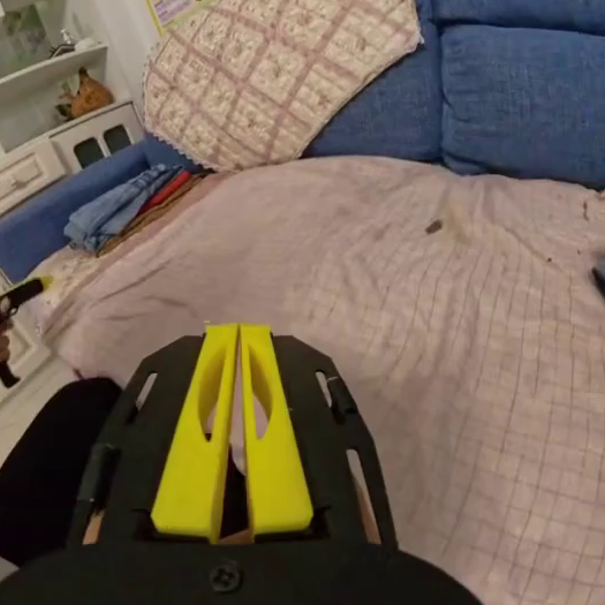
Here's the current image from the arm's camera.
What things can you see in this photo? There is a sofa with a checked cover, a quilted piece with a floral pattern, a pile of folded fabric, a shelving unit and a gripper.
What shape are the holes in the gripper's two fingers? Elongated, rounded teardrops
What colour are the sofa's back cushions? Blue
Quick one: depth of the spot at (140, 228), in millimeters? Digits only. 1058
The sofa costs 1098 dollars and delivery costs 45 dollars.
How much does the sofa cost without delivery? The sofa costs 1098 dollars.
